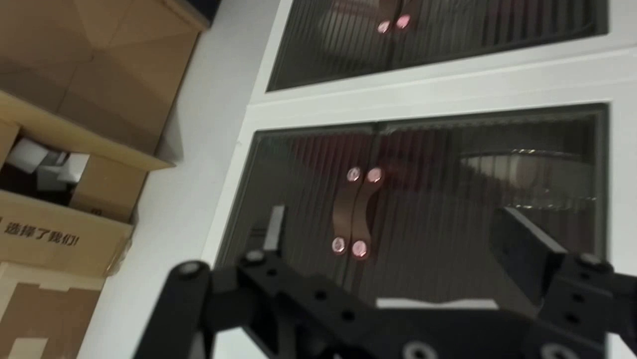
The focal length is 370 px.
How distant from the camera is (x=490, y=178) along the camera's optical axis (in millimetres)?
303

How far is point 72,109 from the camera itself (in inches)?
40.02

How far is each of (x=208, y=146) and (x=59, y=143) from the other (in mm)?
398

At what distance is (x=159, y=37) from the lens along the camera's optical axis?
1.221 meters

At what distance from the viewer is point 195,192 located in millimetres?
1017

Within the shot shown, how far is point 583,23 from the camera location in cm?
30.1

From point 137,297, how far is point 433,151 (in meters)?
0.956

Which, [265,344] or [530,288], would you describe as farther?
[530,288]

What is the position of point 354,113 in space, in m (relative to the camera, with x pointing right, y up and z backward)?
(0.038, 0.074, -0.402)

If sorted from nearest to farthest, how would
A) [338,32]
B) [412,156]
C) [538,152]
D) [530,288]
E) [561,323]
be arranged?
[561,323], [530,288], [538,152], [412,156], [338,32]

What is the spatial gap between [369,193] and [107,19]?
113.1 cm

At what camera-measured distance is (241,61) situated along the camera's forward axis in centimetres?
112.0

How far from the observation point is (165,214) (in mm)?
1057

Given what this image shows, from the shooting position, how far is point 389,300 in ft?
1.036

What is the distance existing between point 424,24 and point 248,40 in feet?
2.815

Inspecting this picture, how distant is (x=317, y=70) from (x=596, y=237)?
33.7 cm

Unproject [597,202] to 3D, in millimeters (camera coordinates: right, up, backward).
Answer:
(193, -15, -253)

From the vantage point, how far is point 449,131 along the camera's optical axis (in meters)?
0.337

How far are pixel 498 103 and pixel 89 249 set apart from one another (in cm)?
109.7

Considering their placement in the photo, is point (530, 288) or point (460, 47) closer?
point (530, 288)

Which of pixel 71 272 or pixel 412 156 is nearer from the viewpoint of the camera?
pixel 412 156

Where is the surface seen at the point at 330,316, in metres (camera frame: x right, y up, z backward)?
(0.002, -0.031, -0.084)

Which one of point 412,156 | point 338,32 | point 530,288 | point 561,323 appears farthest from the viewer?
point 338,32
